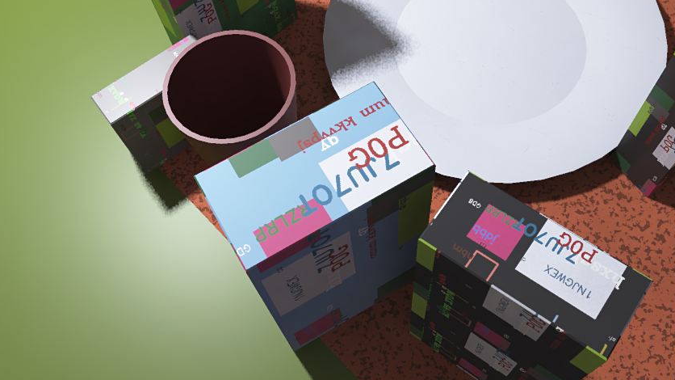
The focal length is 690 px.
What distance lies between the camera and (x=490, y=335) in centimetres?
34.5

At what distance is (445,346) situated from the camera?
42.3 centimetres

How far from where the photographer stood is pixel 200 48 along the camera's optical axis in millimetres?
432

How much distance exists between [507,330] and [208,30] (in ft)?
1.017

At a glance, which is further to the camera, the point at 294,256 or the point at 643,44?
the point at 643,44

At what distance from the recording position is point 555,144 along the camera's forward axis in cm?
49.3

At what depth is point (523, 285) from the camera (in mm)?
288

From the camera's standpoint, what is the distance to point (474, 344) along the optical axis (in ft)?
1.236

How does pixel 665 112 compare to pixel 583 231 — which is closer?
pixel 665 112

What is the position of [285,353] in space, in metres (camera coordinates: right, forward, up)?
(-0.034, 0.457, -0.108)

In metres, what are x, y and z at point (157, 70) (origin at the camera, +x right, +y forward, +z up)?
(-0.121, 0.469, 0.080)

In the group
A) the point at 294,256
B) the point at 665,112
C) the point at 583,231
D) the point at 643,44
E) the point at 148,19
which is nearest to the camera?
the point at 294,256

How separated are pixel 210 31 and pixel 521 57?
238mm

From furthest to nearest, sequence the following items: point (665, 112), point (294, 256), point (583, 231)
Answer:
point (583, 231), point (665, 112), point (294, 256)

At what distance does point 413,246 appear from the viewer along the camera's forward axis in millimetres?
406

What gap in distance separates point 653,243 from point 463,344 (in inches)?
6.78

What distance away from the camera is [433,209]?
0.492m

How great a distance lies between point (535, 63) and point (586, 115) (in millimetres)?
60

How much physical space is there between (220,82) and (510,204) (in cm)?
23.5

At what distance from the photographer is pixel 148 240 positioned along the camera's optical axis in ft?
1.635

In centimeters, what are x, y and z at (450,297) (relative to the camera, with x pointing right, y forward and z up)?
(5.5, 33.7, -5.2)

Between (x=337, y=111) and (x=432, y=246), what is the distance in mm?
85

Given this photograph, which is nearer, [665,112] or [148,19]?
[665,112]
